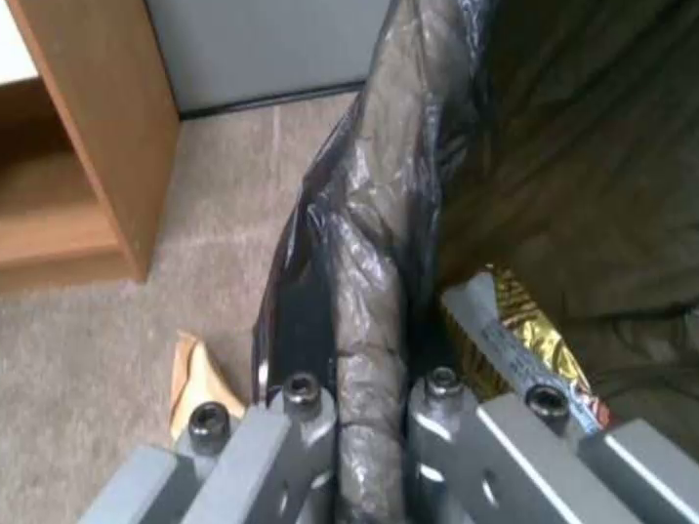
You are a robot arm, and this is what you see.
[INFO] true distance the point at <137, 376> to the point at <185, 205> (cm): 25
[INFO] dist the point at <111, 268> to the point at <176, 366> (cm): 22
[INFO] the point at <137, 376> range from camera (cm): 63
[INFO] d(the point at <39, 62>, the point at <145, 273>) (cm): 29
